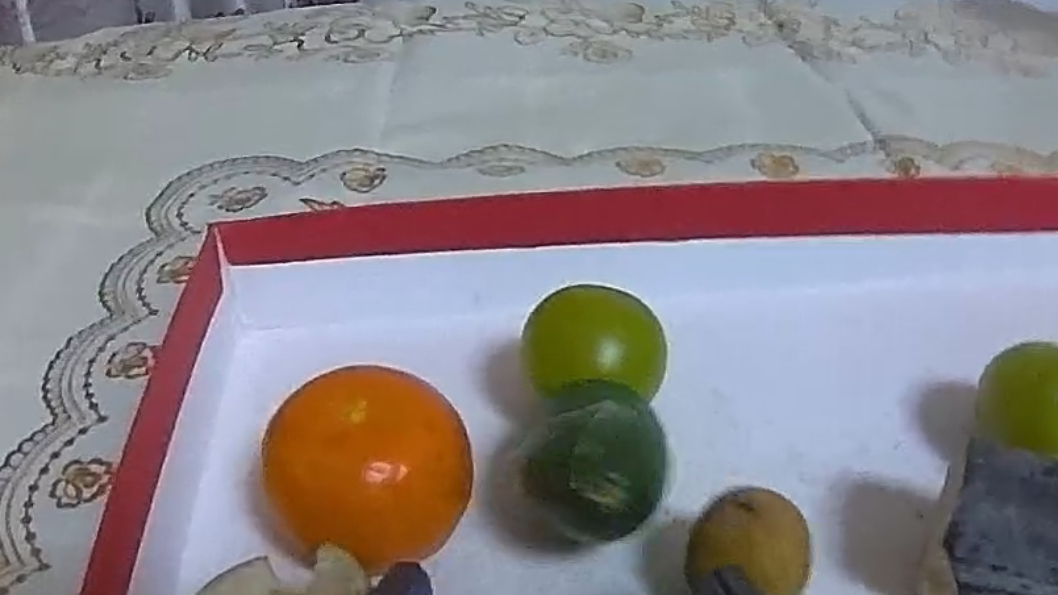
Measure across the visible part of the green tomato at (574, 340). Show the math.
True span ≈ 3.2 cm
Edge pixels: (521, 338), (664, 344)
Apparent span = √((664 − 521)² + (344 − 338)²) = 143 px
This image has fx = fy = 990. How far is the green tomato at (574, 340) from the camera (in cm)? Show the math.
Distance from the camera = focal length × true span / apparent span = 990 × 3.2 / 143 = 22.2 cm
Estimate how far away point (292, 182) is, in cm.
35.3
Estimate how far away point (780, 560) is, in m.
0.17
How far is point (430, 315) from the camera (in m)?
0.27
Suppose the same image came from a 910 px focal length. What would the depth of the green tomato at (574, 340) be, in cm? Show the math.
Distance from the camera = focal length × true span / apparent span = 910 × 3.2 / 143 = 20.4 cm
